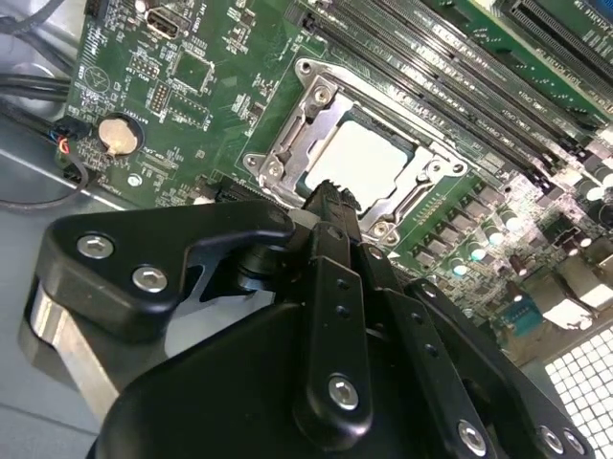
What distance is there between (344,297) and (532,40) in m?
0.152

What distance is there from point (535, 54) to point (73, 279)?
0.529 feet

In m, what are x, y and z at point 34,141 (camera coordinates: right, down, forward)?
(-0.157, -0.050, 0.218)

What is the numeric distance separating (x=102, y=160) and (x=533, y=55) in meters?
0.211

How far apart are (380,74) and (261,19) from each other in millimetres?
59

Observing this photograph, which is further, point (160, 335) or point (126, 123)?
point (126, 123)

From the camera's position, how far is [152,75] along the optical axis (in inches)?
7.18

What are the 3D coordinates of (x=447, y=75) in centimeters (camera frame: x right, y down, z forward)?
(6.5, -7.0, 17.2)

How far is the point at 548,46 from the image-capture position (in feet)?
0.521

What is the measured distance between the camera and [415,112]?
18.3 cm

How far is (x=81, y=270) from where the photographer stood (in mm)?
65

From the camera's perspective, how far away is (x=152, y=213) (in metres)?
0.086

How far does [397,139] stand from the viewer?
0.189 m

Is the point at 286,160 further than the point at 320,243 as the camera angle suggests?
Yes

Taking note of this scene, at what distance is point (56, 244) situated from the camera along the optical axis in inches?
2.61

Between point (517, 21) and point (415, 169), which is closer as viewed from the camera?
point (517, 21)

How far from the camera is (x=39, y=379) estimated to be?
0.450 ft

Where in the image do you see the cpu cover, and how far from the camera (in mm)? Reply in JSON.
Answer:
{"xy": [317, 96], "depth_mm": 176}
